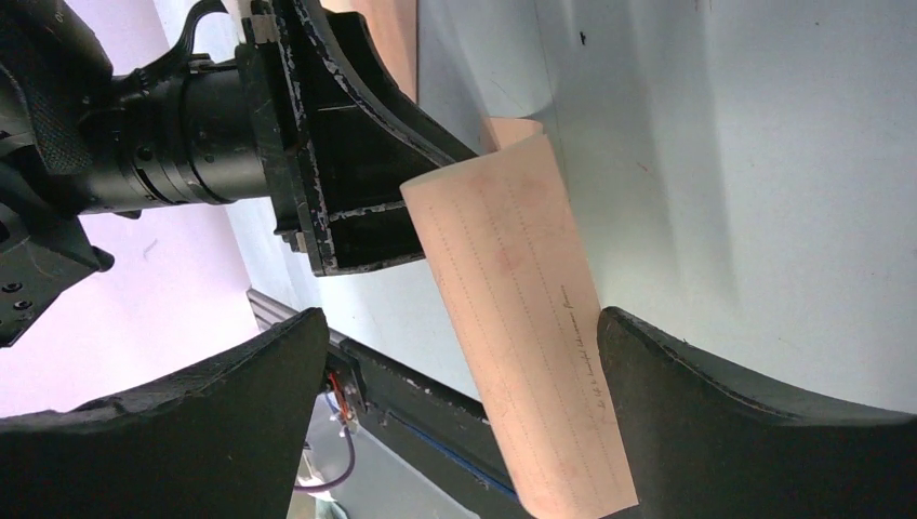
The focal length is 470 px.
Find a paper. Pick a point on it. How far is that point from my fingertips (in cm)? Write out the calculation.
Where the fingertips would meet: at (460, 315), depth: about 14.9 cm
Paper: at (488, 208), depth: about 13.2 cm
Forward = object depth - fingertip depth = 13.2 - 14.9 = -1.7 cm
Right of the fingertips: about 0.8 cm
Down from the fingertips: about -3.2 cm
Total distance = sqrt(forward^2 + right^2 + down^2) = sqrt((-1.7)^2 + 0.8^2 + (-3.2)^2) = 3.7 cm
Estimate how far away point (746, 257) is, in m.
0.172
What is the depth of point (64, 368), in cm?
67.2
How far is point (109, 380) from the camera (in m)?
0.710
